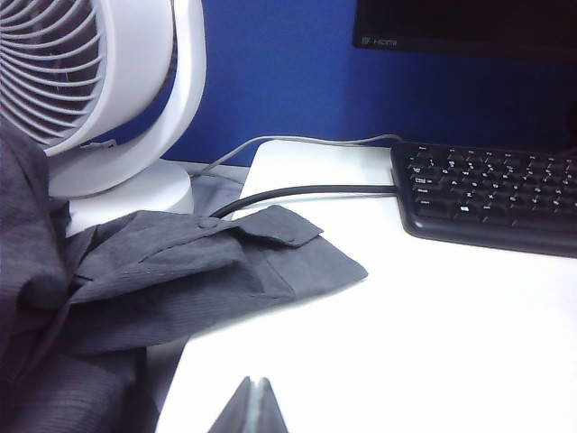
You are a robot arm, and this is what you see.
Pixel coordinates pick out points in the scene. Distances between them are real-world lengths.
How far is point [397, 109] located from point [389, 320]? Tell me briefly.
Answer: Around 33.4 centimetres.
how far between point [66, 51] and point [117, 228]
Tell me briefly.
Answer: I get 12.7 centimetres.
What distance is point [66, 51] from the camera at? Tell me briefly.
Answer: Around 27.2 centimetres.
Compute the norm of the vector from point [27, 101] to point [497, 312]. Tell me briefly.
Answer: About 36.0 centimetres, straight-line.
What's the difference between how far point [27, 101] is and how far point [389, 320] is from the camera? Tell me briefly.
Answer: That's about 4.8 centimetres.
